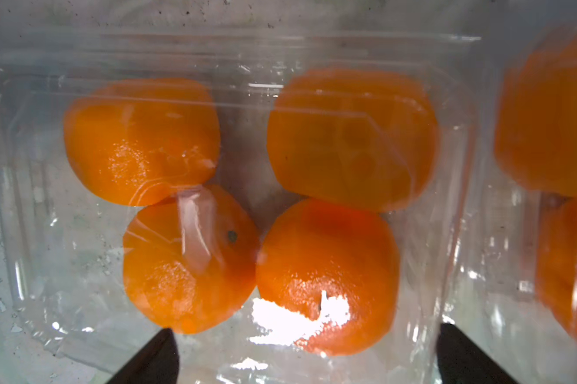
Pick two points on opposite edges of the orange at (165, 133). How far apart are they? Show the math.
Real size ≈ 7.5 cm
Opposite edges: (70, 163), (217, 118)
Size in pixels = √((217 − 70)² + (163 − 118)²) = 154 px
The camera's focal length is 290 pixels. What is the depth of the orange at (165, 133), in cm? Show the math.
Depth = focal length × real size / size in pixels = 290 × 7.5 / 154 = 14.1 cm
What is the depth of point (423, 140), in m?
0.116
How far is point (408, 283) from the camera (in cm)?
18.2
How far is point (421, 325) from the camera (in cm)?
18.4
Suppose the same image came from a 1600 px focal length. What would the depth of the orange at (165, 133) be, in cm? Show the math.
Depth = focal length × real size / size in pixels = 1600 × 7.5 / 154 = 77.9 cm
